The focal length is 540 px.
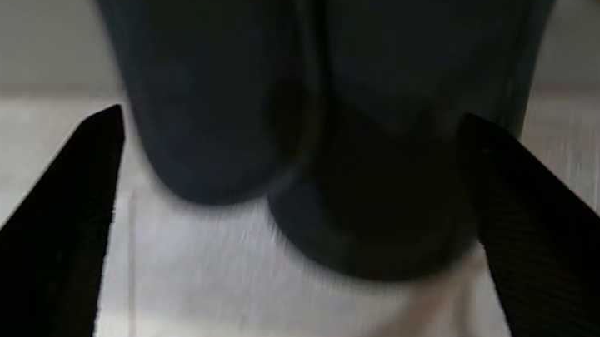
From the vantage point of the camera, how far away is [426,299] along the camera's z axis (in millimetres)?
263

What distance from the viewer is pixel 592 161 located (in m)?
0.240

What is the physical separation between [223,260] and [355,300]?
0.233 ft

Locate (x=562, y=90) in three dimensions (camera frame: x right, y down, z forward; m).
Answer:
(0.113, -0.034, 0.241)

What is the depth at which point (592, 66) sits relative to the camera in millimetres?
237

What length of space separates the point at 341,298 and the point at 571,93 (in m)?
0.140

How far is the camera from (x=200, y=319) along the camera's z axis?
29.2 centimetres

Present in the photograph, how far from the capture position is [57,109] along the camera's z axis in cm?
30.2

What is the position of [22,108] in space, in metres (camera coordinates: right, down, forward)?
(-0.168, -0.036, 0.307)

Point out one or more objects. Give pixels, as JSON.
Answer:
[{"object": "slippers", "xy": [299, 52]}]

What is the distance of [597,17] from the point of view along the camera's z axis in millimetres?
235

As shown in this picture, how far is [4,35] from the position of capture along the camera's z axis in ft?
0.711

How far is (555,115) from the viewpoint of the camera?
24.2cm
